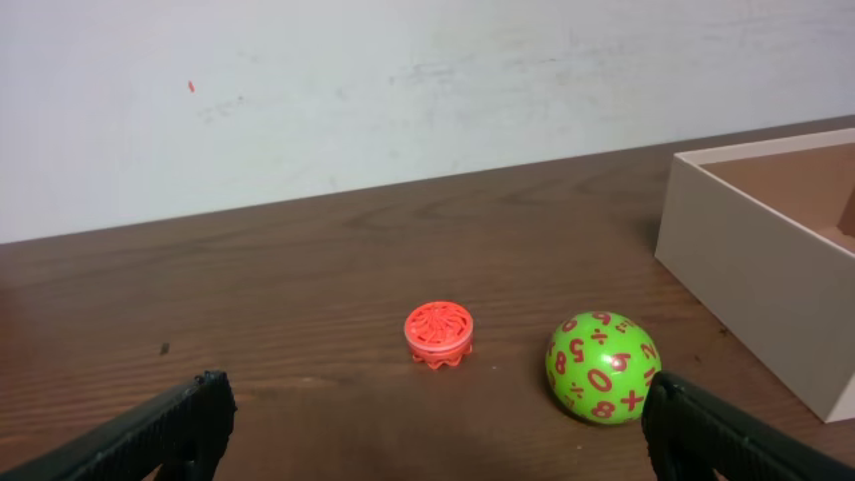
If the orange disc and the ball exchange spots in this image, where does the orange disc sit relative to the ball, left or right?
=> Right
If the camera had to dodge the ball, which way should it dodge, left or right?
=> Left
